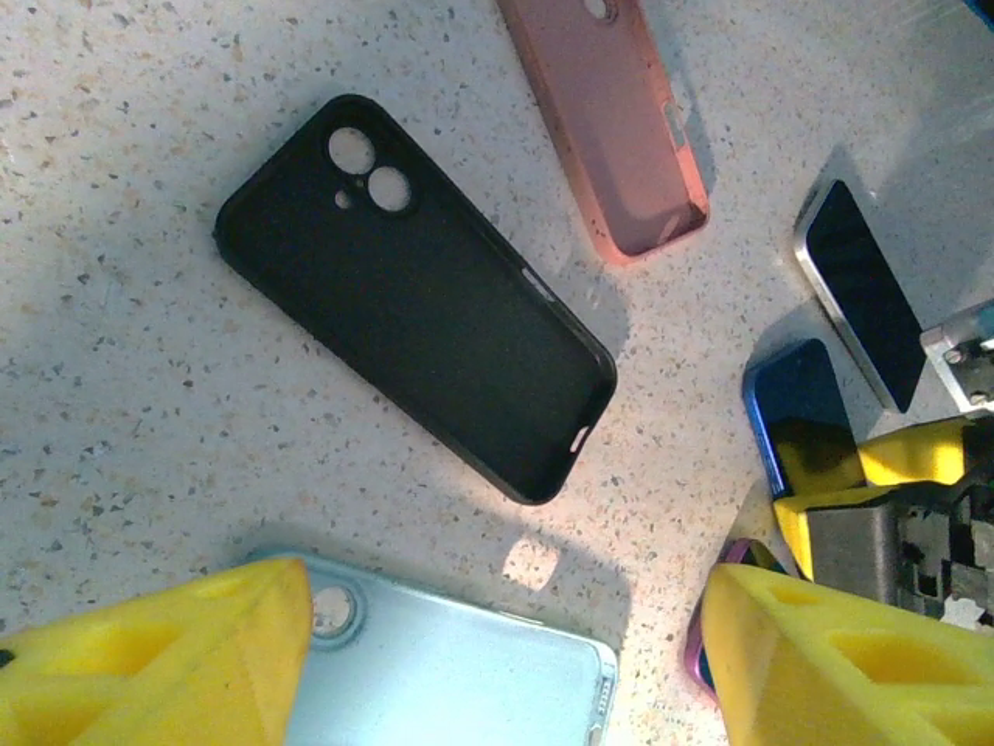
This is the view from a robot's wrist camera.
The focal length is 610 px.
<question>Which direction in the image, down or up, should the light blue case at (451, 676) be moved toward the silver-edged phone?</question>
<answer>up</answer>
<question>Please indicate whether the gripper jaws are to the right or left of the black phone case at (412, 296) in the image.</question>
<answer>right</answer>
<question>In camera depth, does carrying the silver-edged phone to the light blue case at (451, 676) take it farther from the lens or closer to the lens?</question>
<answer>closer</answer>
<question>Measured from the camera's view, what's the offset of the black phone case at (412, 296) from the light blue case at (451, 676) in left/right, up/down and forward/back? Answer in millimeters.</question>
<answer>14 to the left, 129 up, 9 forward</answer>
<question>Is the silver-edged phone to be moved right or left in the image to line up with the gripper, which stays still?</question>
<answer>left</answer>
